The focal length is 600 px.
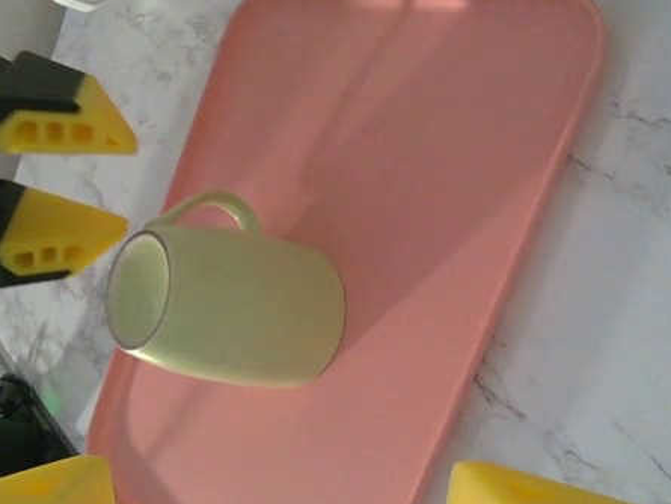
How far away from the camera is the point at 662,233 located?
0.234 m

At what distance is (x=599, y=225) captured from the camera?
0.249 meters

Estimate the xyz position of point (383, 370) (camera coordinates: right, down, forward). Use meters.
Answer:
(0.023, 0.059, 0.297)

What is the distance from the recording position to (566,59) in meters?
0.267

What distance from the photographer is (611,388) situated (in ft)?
0.770

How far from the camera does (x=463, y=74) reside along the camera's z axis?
300mm

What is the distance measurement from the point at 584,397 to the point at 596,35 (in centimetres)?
14.7

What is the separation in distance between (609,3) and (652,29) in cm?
2.3

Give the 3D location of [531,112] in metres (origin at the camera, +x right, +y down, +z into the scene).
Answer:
(0.086, -0.062, 0.273)

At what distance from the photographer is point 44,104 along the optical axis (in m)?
0.235

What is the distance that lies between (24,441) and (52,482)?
49.5cm

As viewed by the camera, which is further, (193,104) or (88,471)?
(193,104)

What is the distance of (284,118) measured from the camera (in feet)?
1.248

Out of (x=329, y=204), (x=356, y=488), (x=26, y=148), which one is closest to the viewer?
(x=26, y=148)

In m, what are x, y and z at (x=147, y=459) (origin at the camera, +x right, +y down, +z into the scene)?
(-0.133, 0.147, 0.406)

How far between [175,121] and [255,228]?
0.190m

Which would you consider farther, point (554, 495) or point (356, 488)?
point (356, 488)

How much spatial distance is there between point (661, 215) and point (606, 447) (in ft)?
0.295

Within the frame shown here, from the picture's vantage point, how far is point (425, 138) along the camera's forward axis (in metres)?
0.308

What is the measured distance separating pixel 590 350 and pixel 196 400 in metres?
0.246

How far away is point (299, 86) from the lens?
377mm

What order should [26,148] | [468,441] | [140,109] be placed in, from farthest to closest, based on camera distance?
[140,109], [468,441], [26,148]

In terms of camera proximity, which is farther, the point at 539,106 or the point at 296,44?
the point at 296,44
